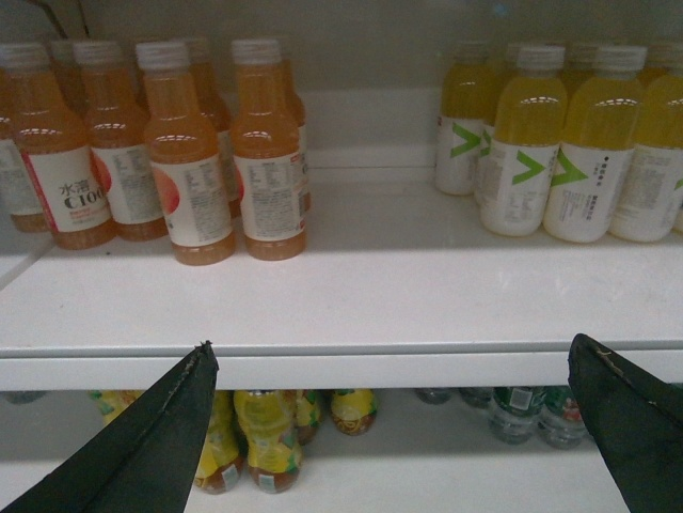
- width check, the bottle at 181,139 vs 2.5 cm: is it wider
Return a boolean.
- true
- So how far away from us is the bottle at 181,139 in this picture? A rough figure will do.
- about 0.37 m
